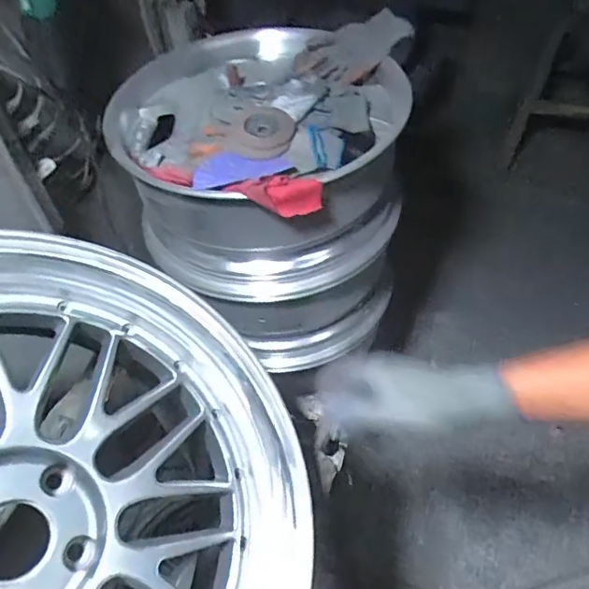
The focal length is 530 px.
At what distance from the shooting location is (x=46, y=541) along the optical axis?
1.504ft

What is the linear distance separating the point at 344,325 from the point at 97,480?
65.5cm

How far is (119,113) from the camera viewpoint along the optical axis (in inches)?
34.05

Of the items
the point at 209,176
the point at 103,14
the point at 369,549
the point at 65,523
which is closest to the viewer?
the point at 65,523

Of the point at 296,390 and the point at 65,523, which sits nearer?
the point at 65,523

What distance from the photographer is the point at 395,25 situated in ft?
2.85

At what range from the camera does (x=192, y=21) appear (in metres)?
1.10

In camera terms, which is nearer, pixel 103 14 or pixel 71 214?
pixel 103 14

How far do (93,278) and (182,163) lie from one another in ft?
1.08

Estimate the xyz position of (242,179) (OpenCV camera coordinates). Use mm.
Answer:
(-73, -161, 738)

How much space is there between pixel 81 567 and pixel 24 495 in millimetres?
82

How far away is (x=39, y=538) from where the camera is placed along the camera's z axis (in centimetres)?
45.6

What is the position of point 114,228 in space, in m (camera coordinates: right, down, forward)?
(-0.381, -0.140, 1.114)

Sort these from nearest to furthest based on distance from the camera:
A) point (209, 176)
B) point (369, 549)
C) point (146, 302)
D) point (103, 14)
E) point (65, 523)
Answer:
point (65, 523)
point (146, 302)
point (209, 176)
point (103, 14)
point (369, 549)

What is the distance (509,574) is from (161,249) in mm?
1006

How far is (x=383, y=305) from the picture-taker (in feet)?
3.92

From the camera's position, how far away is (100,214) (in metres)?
1.08

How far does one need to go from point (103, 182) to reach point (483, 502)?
1092mm

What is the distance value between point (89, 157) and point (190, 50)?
0.900 ft

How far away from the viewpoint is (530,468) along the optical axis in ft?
3.95

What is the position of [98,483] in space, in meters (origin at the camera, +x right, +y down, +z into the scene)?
(-0.177, 0.171, 0.476)

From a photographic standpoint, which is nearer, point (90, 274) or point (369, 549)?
point (90, 274)

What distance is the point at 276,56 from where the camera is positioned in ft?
3.12
